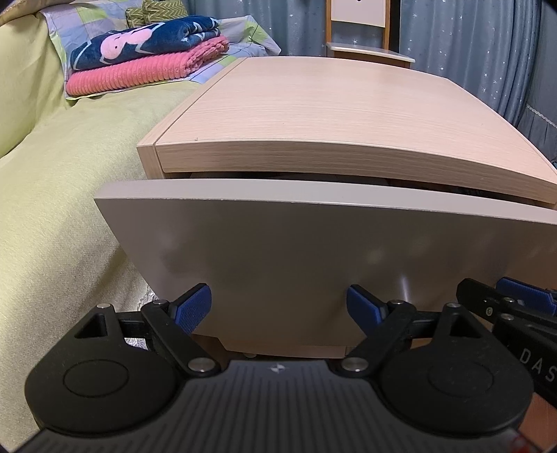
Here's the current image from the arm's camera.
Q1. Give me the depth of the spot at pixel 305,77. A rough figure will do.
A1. About 28 cm from the camera.

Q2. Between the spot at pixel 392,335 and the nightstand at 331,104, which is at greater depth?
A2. I think the nightstand at 331,104.

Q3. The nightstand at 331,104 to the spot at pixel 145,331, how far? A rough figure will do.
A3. About 21 cm.

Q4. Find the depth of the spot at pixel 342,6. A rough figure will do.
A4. I'd estimate 106 cm.

